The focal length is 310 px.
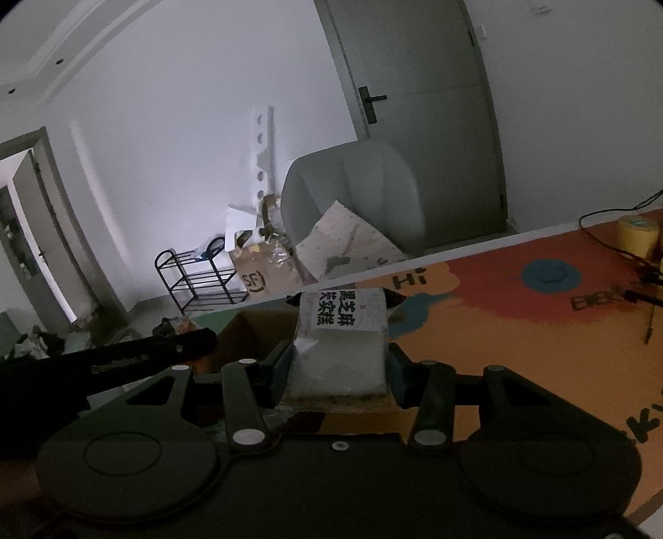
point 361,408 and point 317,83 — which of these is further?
point 317,83

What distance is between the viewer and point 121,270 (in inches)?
90.41

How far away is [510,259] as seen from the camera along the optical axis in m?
0.438

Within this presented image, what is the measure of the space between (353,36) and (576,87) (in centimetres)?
125.3

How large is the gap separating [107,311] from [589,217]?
3250 millimetres

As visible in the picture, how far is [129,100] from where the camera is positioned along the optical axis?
1.595 metres

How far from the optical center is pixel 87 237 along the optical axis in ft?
6.551

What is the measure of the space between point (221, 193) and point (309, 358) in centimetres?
203.9

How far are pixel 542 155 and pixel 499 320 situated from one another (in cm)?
129.7

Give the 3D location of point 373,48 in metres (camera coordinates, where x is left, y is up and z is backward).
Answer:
(-0.187, 1.300, -1.437)

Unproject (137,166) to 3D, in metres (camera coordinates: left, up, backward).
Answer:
(1.519, 0.799, -1.845)

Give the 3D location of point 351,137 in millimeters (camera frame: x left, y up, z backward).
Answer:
(-62, 813, -1727)

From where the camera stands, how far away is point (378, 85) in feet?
5.101

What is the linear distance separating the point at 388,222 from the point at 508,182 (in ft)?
3.913

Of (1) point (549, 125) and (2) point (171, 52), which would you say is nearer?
(1) point (549, 125)

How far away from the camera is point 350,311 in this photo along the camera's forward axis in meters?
0.143

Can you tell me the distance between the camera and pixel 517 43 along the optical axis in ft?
3.118

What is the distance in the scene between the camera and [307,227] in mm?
1046

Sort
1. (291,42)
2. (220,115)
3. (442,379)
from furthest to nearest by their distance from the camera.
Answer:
(220,115)
(291,42)
(442,379)

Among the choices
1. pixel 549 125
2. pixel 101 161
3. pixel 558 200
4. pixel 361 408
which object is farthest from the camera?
pixel 101 161

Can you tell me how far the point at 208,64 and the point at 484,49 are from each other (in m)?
1.682

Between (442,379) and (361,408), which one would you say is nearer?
(442,379)

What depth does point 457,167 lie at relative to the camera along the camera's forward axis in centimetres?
176.5
